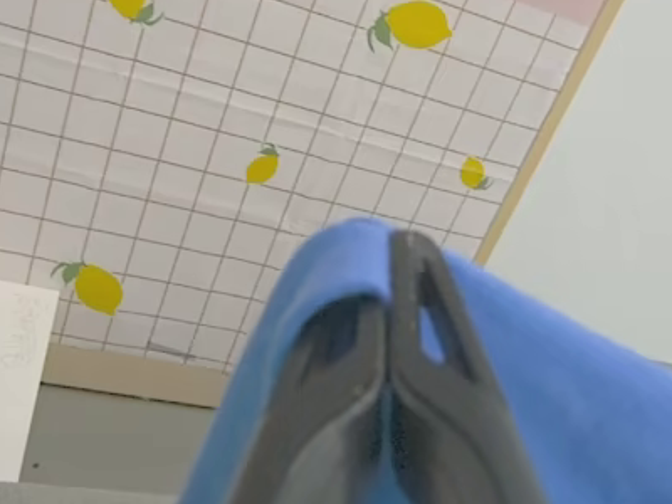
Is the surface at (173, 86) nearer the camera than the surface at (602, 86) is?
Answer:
Yes
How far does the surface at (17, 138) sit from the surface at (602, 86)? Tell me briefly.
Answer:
Roughly 71.9 cm in a straight line.
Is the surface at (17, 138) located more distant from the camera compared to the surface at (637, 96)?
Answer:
No
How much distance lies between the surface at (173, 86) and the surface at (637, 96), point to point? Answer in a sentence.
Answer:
It's about 62.7 cm.
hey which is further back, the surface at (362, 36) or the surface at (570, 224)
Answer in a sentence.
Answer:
I think the surface at (570, 224).
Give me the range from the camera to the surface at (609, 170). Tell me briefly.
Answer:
Estimated at 113.9 cm.
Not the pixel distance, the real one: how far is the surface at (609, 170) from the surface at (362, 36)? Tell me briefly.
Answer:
roughly 50.0 cm
